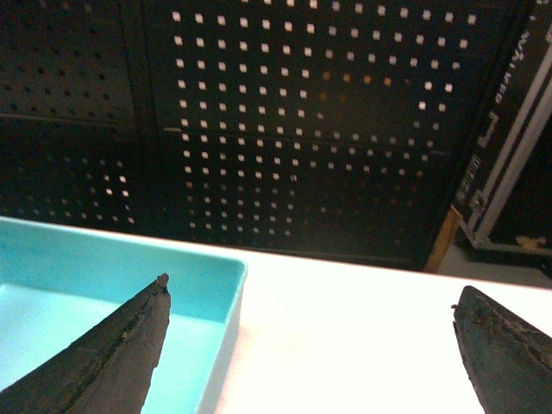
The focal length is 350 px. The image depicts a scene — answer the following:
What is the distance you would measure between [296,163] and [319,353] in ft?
1.408

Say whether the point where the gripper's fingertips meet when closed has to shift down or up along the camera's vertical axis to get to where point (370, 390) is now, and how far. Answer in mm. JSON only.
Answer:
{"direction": "down", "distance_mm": 162}

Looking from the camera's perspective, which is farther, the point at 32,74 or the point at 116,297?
the point at 32,74

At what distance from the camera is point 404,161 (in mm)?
717

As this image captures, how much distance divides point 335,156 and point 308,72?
0.178 metres

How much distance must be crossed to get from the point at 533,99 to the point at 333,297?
127.7 cm

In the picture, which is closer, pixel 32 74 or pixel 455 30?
pixel 455 30

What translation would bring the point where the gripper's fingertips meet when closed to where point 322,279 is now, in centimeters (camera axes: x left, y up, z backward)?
(-4.7, -7.0, -38.1)

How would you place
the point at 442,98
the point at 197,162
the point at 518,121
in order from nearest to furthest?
the point at 442,98, the point at 197,162, the point at 518,121

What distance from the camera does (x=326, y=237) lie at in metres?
0.832

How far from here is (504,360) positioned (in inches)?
3.13

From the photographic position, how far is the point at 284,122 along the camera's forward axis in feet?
2.225

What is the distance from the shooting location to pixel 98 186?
0.787 metres

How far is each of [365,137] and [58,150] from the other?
0.652 metres

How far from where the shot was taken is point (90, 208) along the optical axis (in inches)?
32.32

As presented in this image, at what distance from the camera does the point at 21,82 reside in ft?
2.177

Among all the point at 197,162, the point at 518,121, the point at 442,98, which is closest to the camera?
the point at 442,98

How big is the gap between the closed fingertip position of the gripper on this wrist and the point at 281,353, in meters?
0.313

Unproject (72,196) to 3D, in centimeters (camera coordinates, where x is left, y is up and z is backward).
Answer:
(49.1, 4.1, -80.6)

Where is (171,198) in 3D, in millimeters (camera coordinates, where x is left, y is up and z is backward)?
(254, 34, -793)

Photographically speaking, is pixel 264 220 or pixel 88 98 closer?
pixel 88 98

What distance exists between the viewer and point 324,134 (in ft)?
2.263

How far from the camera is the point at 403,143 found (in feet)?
2.280

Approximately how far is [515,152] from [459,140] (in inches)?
33.92

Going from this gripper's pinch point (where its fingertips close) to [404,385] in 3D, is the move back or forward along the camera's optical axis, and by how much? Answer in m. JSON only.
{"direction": "forward", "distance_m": 0.265}

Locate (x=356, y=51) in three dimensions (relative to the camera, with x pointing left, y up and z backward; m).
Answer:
(-0.130, 0.283, -0.599)

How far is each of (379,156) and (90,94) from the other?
58.4 centimetres
